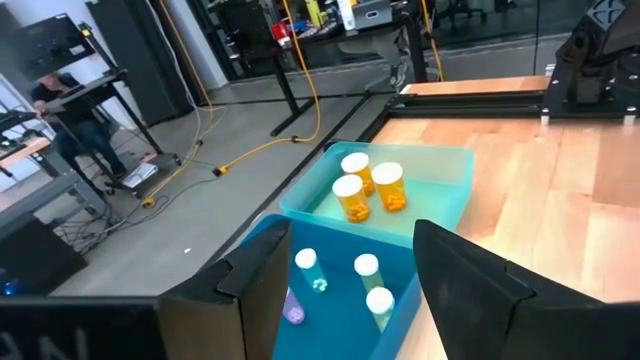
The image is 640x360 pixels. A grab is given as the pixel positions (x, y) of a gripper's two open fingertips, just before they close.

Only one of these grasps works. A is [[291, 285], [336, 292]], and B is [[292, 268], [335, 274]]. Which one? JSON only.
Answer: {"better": "B", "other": "slips"}

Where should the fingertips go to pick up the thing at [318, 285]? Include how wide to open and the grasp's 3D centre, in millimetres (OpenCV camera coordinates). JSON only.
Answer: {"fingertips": [[297, 280], [328, 262]], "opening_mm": 46, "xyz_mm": [-13, 115, 424]}

